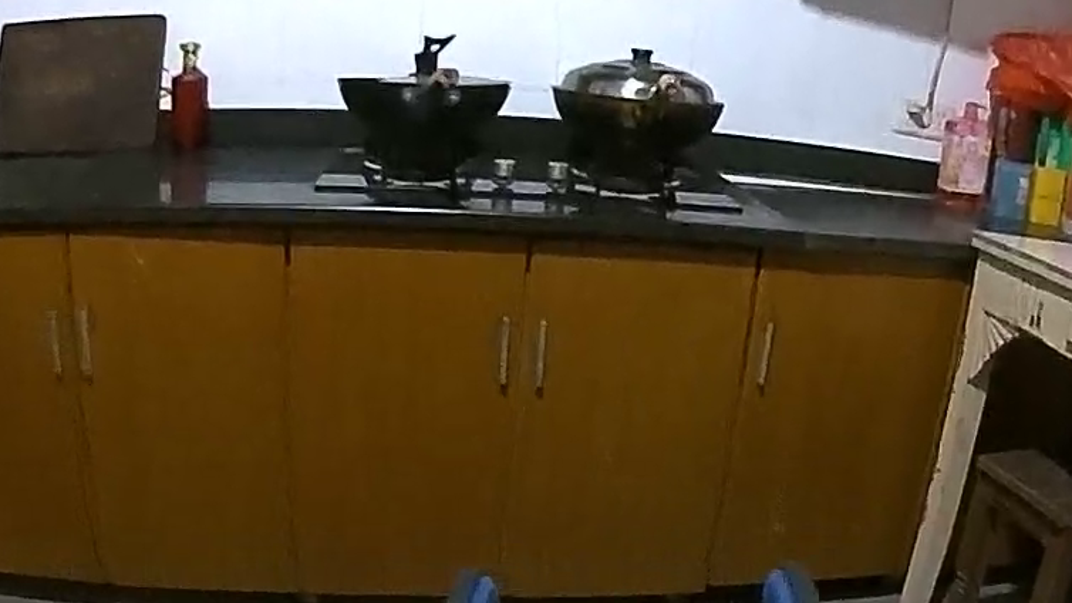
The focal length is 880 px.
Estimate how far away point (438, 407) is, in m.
1.413
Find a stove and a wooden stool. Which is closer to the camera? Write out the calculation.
Stove: pixel (506, 185), depth ≈ 147.1 cm
Wooden stool: pixel (1028, 494), depth ≈ 130.8 cm
Comparison: 130.8 < 147.1
Closer: wooden stool
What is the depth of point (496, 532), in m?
1.526
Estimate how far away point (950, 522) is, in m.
1.581
